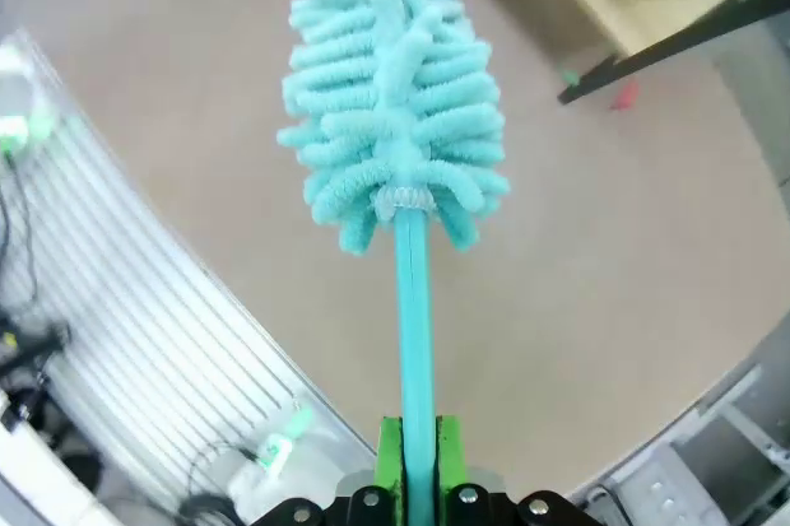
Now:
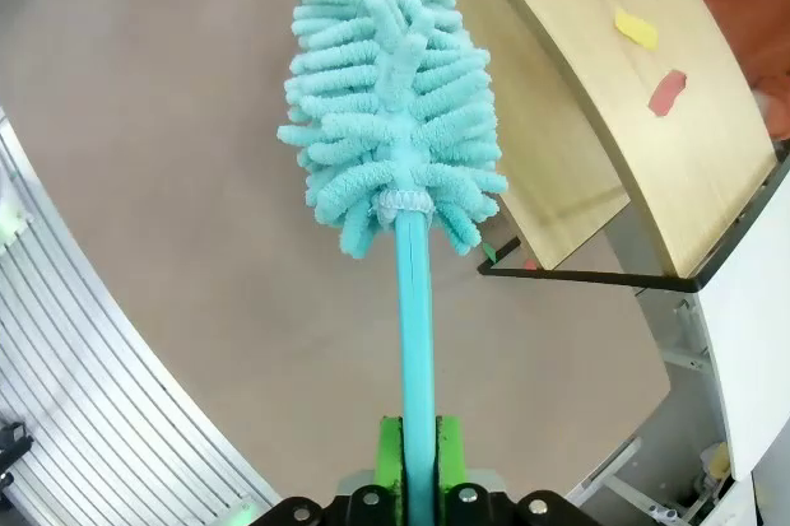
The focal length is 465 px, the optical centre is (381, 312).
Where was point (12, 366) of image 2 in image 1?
[54, 265]
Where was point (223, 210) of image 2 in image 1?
[228, 59]
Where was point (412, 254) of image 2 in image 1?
moved
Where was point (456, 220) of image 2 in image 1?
moved
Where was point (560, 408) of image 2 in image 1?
[660, 290]
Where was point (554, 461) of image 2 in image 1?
[653, 363]
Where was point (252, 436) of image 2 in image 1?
[272, 314]
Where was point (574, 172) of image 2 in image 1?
out of view
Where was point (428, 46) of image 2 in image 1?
moved
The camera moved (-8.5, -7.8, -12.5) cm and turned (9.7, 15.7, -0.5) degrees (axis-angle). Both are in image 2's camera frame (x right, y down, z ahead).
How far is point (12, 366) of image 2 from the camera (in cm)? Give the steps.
Same point in image 1: (54, 265)
Lens distortion: too large to triangulate
Estimated depth ~ 62.2 cm
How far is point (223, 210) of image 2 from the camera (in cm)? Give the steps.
Same point in image 1: (228, 59)
Lens distortion: too large to triangulate
Estimated depth ~ 53.1 cm
